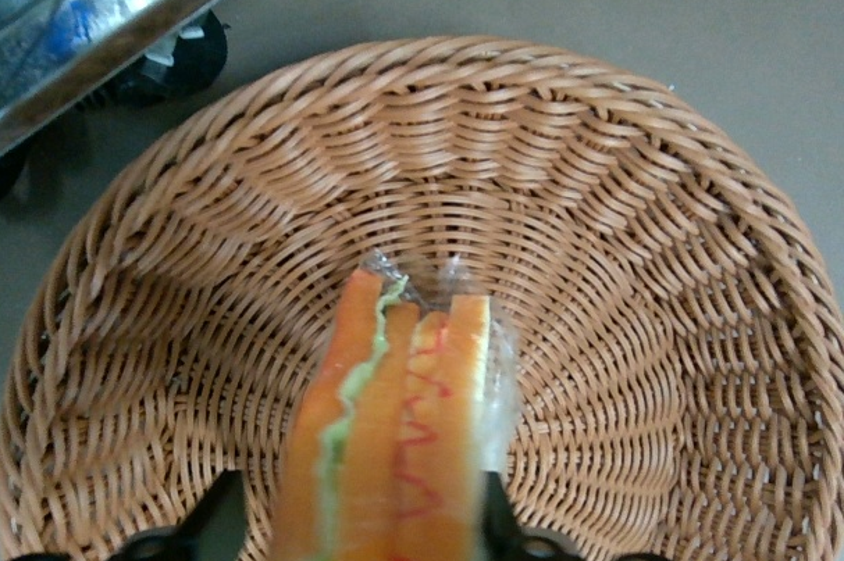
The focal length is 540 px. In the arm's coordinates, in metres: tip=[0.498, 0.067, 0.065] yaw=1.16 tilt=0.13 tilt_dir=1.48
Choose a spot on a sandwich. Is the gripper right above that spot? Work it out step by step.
Sandwich: at (392, 454)
Going straight down, the gripper lands at: (362, 493)
Gap right in the image ≈ 0.005 m
Gap up in the image ≈ 0.026 m
Image right, in the arm's axes = (cos(yaw), sin(yaw)) = (cos(1.16), sin(1.16)) = (0.399, 0.917)
Image up, in the arm's axes = (-sin(yaw), cos(yaw)) = (-0.917, 0.399)
Move = gap right × image right + gap up × image up = 0.005 × (0.399, 0.917) + 0.026 × (-0.917, 0.399) = (-0.022, 0.015) m
New position = tip + move = (0.498, 0.067) + (-0.022, 0.015) = (0.476, 0.082) m
Length of the move = √((-0.022)² + 0.015²) = 0.027 m
Lined up (within 0.02 m)? 0.027 ≥ 0.02, so no
